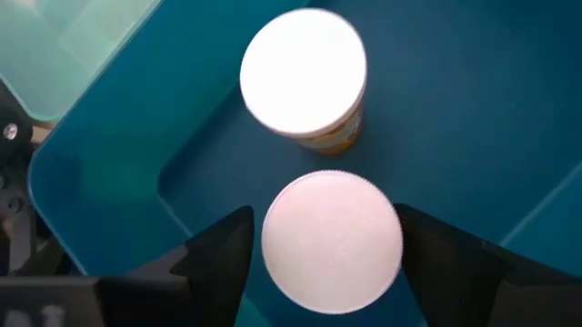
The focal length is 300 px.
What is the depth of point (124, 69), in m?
0.129
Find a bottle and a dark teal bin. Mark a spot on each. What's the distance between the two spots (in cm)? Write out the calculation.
Bottle: at (332, 238), depth ≈ 9.7 cm
Dark teal bin: at (473, 108), depth ≈ 15.5 cm
Gap in the image plane ≈ 9.9 cm
Depth gap = 15.5 - 9.7 = 5.8 cm
Total distance = √(gap in the image plane² + depth gap²) = √(9.9² + 5.8²) = 11.5 cm
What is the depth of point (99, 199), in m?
0.151
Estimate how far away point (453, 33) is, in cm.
16.1
